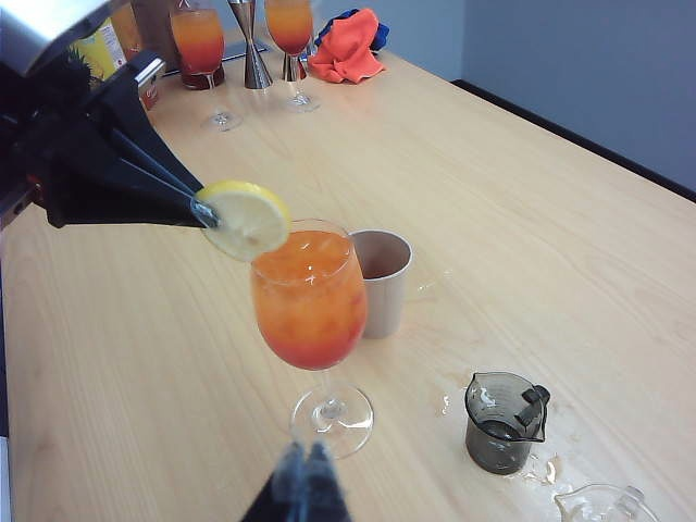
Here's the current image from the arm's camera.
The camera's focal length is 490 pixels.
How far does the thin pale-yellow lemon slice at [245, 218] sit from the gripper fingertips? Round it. ~0.19 metres
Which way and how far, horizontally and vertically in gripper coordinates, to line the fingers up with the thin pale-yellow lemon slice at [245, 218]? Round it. left 0.06 metres, down 0.04 metres
